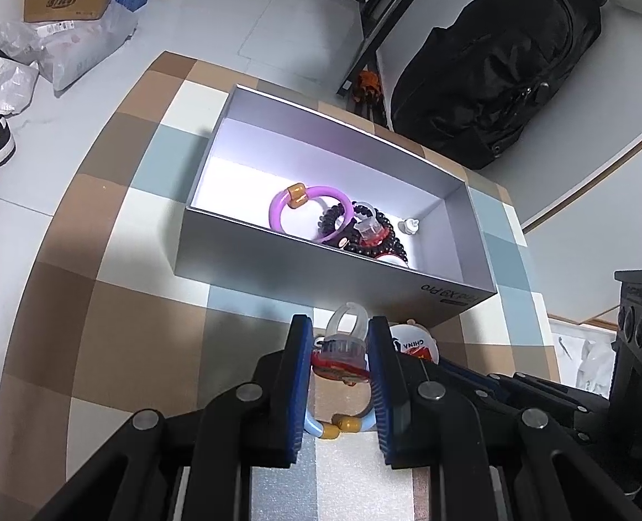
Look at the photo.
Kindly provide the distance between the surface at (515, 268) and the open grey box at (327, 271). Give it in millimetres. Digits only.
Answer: 261
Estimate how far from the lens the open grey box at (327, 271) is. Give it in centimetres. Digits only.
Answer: 16.5
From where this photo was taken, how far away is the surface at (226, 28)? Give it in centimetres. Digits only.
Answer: 102.9
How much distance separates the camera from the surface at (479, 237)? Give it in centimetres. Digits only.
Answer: 21.2
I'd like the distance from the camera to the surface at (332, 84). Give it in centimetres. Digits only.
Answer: 111.9
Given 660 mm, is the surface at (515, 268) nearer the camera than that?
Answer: yes
